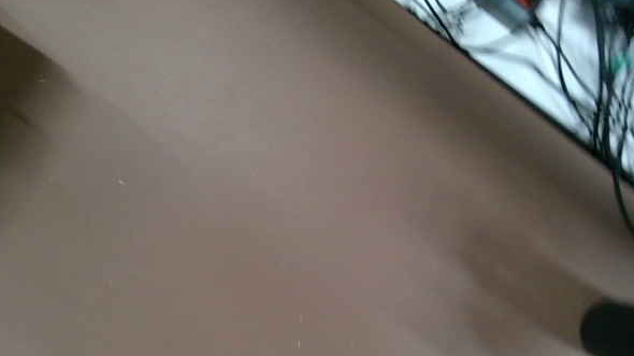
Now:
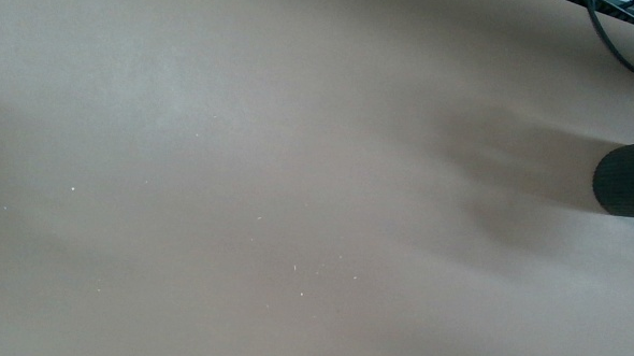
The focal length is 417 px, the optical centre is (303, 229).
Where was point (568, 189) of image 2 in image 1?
[559, 322]
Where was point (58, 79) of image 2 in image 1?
[144, 81]
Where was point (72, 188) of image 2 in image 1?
[120, 181]
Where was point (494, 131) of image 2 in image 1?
[510, 252]
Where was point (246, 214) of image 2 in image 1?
[272, 255]
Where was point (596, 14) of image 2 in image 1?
[619, 182]
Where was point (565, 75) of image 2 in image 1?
[581, 224]
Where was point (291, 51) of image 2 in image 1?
[358, 127]
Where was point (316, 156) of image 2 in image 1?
[351, 224]
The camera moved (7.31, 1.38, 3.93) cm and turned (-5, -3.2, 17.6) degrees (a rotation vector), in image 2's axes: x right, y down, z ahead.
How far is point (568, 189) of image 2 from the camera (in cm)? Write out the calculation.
Match in image 1: (559, 322)
Lens distortion: small
Without the rotation = (559, 322) rotated by (5, 3.2, -17.6) degrees = (601, 200)
Shift in x = 601 - 568 = 33 px
Pixels from centre = 601 - 303 = 298 px
Depth = (focal length * move right - pixels from centre * move ahead) / shift = (417 * 7.31 - 298 * 3.93) / 33 = (3048.27 - 1171.14) / 33 = 1877.13 / 33 = 56.9 cm
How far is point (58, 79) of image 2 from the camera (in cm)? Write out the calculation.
Match in image 1: (144, 81)
Lens distortion: small
Without the rotation = (144, 81) rotated by (5, 3.2, -17.6) degrees = (123, 96)
Shift in x = 123 - 58 = 65 px
Pixels from centre = 123 - 303 = -180 px
Depth = (focal length * move right - pixels from centre * move ahead) / shift = (417 * 7.31 - (-180) * 3.93) / 65 = (3048.27 - (-707.4)) / 65 = 3755.67 / 65 = 57.8 cm
